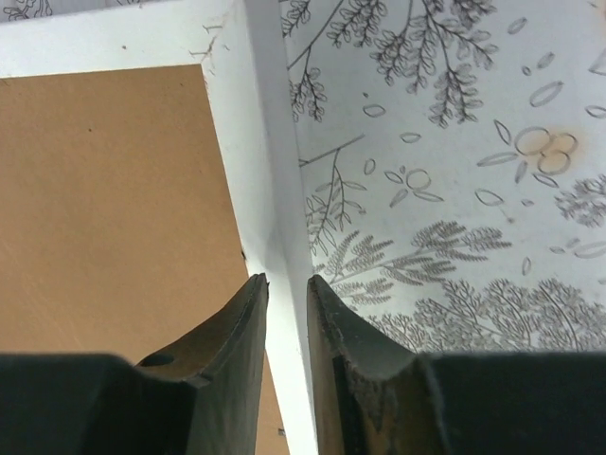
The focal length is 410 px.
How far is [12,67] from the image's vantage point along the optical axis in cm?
16.0

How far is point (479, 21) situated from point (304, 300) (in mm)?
126

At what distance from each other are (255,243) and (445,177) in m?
0.079

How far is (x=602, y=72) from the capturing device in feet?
0.374

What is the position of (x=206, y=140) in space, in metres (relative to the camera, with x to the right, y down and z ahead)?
(-0.037, -0.033, 0.156)

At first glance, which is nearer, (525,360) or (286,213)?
(525,360)

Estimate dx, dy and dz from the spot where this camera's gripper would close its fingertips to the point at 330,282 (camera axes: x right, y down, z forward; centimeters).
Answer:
(1.9, 0.5, 3.7)

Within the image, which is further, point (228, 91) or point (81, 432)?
point (228, 91)

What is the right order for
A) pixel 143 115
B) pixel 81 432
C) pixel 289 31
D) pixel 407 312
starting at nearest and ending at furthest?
pixel 81 432 < pixel 289 31 < pixel 143 115 < pixel 407 312

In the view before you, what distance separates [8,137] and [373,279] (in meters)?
0.178

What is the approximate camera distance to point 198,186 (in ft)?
0.553

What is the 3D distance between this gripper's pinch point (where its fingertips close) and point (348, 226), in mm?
37

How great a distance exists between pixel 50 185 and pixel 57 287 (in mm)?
76

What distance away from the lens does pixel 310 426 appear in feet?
0.727

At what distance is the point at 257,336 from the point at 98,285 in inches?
5.93

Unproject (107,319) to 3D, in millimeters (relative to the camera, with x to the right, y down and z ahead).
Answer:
(-117, 55, 239)

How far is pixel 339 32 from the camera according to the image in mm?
129

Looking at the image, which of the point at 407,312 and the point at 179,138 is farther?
the point at 407,312

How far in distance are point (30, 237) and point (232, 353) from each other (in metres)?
0.197

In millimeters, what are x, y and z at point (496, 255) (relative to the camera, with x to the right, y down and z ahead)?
(71, 10, 153)

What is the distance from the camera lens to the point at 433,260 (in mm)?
163

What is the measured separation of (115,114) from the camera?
160mm

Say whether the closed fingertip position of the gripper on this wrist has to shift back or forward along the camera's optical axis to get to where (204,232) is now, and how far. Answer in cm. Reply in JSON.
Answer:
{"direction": "forward", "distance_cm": 3.2}

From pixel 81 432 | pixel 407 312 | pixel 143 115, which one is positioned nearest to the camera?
pixel 81 432

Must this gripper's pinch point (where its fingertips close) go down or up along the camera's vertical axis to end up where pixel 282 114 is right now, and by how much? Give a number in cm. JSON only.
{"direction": "up", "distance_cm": 6.1}

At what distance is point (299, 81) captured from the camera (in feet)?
0.465

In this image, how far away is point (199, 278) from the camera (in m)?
0.197
